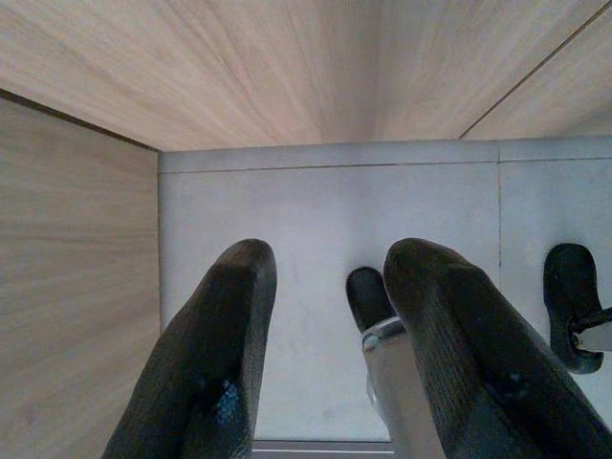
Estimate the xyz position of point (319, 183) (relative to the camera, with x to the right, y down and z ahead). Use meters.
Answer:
(0.018, -0.079, 0.662)

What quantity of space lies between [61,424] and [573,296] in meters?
0.722

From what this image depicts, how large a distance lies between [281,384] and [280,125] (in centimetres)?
44.5

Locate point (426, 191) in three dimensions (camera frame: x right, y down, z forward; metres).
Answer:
(0.195, -0.063, 0.643)

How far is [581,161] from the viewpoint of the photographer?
1.999ft

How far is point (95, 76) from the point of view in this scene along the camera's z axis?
33.4 cm

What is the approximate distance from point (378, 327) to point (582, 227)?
17.68 inches

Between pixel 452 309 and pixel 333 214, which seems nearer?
pixel 452 309

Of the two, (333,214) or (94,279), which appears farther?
(333,214)

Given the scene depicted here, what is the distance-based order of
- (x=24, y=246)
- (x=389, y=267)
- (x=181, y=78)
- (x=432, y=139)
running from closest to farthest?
1. (x=389, y=267)
2. (x=181, y=78)
3. (x=24, y=246)
4. (x=432, y=139)

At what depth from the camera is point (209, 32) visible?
10.24 inches

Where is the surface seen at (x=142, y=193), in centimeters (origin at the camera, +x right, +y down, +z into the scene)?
(-27.0, -5.9, 62.9)

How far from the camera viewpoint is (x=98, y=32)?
10.26 inches

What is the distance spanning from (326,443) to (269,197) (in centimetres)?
44.2

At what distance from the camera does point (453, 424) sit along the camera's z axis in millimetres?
67

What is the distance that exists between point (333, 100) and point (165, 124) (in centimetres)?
22.3

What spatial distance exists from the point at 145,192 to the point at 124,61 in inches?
14.46

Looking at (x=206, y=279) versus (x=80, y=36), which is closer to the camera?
(x=206, y=279)

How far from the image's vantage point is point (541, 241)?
0.624m

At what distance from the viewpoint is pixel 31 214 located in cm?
41.1

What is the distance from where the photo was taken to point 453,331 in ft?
0.213

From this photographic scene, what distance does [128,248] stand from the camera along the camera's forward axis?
592mm

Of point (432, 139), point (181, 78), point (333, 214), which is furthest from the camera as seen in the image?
point (333, 214)
